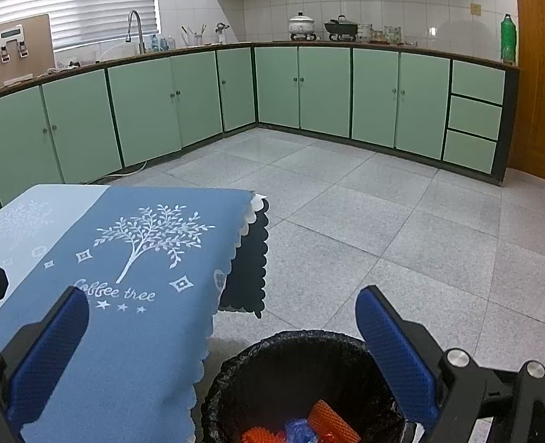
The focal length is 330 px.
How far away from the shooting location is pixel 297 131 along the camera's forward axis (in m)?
2.639

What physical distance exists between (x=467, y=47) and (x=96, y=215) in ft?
8.530

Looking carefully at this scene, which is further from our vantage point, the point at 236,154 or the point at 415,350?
the point at 236,154

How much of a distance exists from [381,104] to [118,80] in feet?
5.747

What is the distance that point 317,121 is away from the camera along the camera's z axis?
97.04 inches

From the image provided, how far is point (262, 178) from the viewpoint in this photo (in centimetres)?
191.5

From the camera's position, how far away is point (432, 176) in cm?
189.3

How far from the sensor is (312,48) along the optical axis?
7.152 feet

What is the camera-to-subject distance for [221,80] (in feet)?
7.756

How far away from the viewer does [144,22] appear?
215.6cm

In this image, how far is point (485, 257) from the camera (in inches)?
47.07

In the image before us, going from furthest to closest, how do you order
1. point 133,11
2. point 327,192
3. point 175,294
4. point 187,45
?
point 187,45
point 133,11
point 327,192
point 175,294

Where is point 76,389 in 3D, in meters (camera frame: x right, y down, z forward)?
(-0.193, 0.180, 0.260)

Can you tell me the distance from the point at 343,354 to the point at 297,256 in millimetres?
725

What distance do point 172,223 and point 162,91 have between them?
5.824 feet

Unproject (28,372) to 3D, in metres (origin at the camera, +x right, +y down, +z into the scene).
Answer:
(-0.061, 0.041, 0.060)

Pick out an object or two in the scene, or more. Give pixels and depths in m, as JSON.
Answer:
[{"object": "bin", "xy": [253, 382], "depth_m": 0.562}, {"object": "blue wrapper", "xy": [300, 433], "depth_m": 0.570}, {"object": "grey tiled floor", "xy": [433, 235], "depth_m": 1.357}]

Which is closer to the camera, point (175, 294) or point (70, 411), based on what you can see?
point (70, 411)
